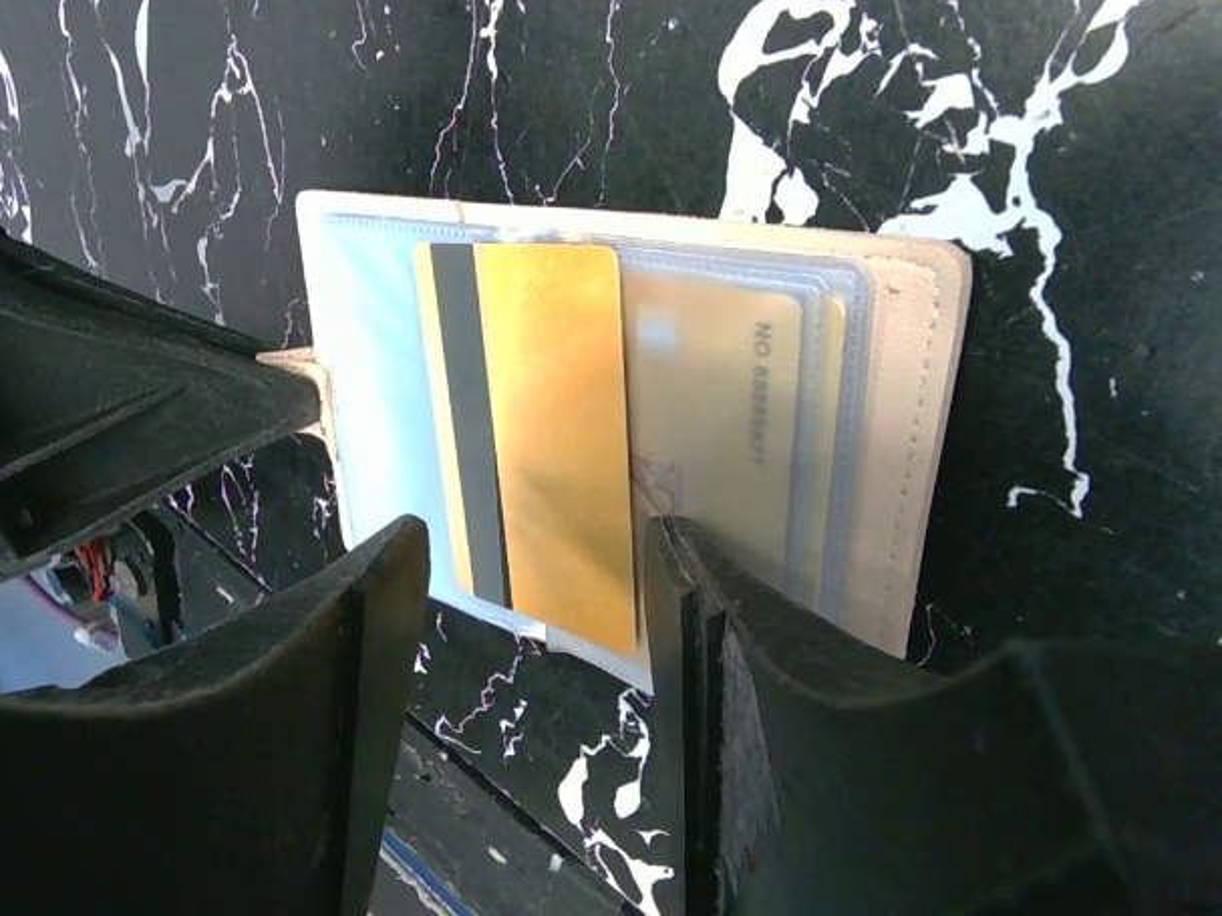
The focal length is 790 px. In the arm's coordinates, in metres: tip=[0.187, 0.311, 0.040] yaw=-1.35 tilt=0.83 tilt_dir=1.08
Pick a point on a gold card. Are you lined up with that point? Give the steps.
Gold card: at (548, 296)
Spot straight below the gripper: (595, 496)
Offset right in the picture ≈ -0.013 m
Offset up in the picture ≈ 0.040 m
Picture right, in the arm's axes = (cos(yaw), sin(yaw)) = (cos(-1.35), sin(-1.35)) = (0.219, -0.976)
Picture up, in the arm's axes = (-sin(yaw), cos(yaw)) = (0.976, 0.219)
Move = offset right × picture right + offset up × picture up = -0.013 × (0.219, -0.976) + 0.040 × (0.976, 0.219) = (0.036, 0.021) m
New position = tip + move = (0.187, 0.311) + (0.036, 0.021) = (0.223, 0.332) m
Distance to move = √(0.036² + 0.021²) = 0.042 m
Lined up (within 0.02 m)? 0.042 ≥ 0.02, so no
